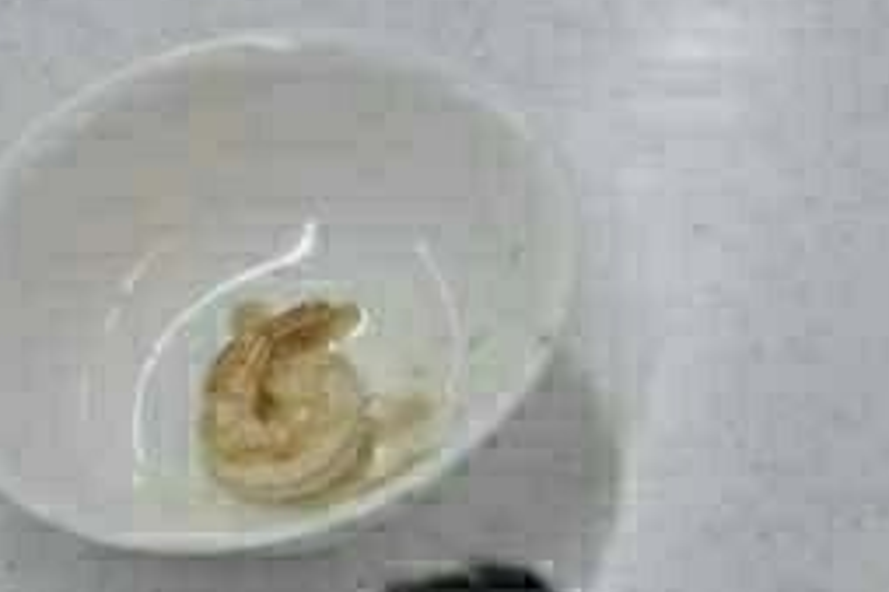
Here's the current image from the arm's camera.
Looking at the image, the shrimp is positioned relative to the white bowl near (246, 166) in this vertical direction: down.
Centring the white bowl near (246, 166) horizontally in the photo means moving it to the right.
